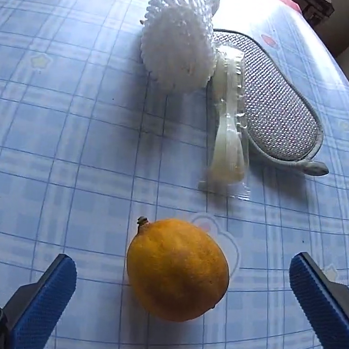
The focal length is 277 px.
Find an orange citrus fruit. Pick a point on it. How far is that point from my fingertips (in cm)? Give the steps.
Where the fingertips would meet: pixel (184, 253), depth ~ 13.1 cm
Orange citrus fruit: pixel (177, 268), depth ~ 11.6 cm
Forward = object depth - fingertip depth = 11.6 - 13.1 = -1.5 cm
Right of the fingertips ~ -0.3 cm
Down from the fingertips ~ 0.3 cm
Straight-line distance = sqrt(forward**2 + right**2 + down**2) = sqrt((-1.5)**2 + (-0.3)**2 + 0.3**2) = 1.6 cm
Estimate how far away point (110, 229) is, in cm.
15.3
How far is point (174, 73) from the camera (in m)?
0.18
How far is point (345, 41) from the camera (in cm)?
145.3
